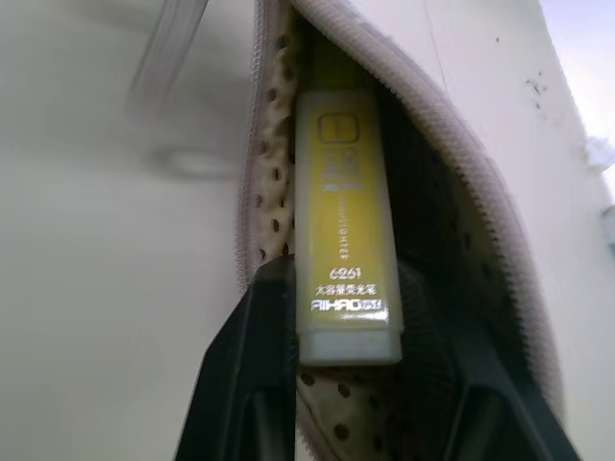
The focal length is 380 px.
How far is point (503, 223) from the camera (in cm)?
6.8
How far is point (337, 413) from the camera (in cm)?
8.4
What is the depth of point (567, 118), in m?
0.497
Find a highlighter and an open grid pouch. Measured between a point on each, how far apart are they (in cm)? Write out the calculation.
Highlighter: at (347, 221), depth ≈ 8.6 cm
Open grid pouch: at (480, 192), depth ≈ 6.9 cm
Offset across the image ≈ 2.3 cm
Depth offset = 8.6 - 6.9 = 1.7 cm
Straight-line distance = sqrt(offset across the image^2 + depth offset^2) = sqrt(2.3^2 + 1.7^2) = 2.9 cm
